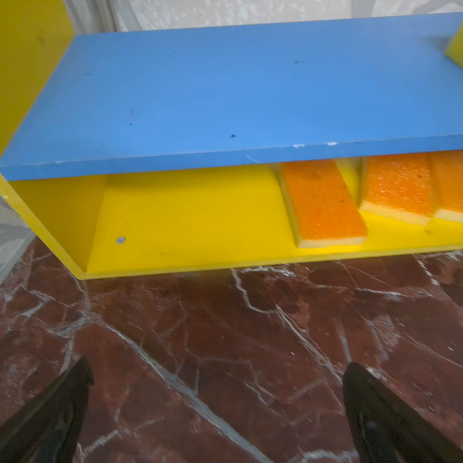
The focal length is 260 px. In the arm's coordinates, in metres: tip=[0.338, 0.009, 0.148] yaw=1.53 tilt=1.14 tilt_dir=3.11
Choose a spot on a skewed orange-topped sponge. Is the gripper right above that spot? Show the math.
Skewed orange-topped sponge: pixel (323, 201)
Spot straight below the gripper: (216, 419)
Gap right in the picture ≈ 0.121 m
Gap up in the picture ≈ 0.181 m
Picture right, in the arm's axes = (cos(yaw), sin(yaw)) = (cos(1.53), sin(1.53)) = (0.041, 0.999)
Picture up, in the arm's axes = (-sin(yaw), cos(yaw)) = (-0.999, 0.041)
Move = gap right × picture right + gap up × picture up = 0.121 × (0.041, 0.999) + 0.181 × (-0.999, 0.041) = (-0.176, 0.128) m
Goal = tip + move = (0.338, 0.009) + (-0.176, 0.128) = (0.162, 0.137) m
Length of the move = √((-0.176)² + 0.128²) = 0.218 m
Lined up (within 0.02 m)? 0.218 ≥ 0.02, so no
